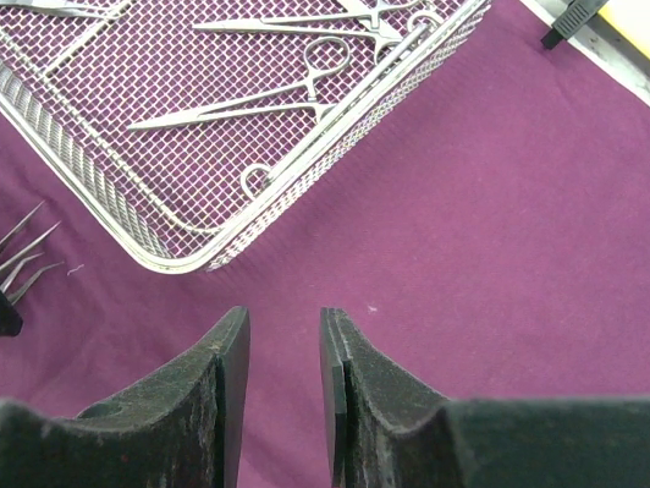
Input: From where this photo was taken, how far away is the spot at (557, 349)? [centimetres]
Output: 27.4 cm.
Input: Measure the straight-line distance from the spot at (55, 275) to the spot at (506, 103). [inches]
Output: 11.4 in.
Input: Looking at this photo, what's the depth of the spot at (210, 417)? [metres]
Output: 0.084 m.
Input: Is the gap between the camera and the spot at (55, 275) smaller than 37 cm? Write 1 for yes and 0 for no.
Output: 1
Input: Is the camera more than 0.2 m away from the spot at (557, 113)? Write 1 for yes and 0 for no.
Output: 1
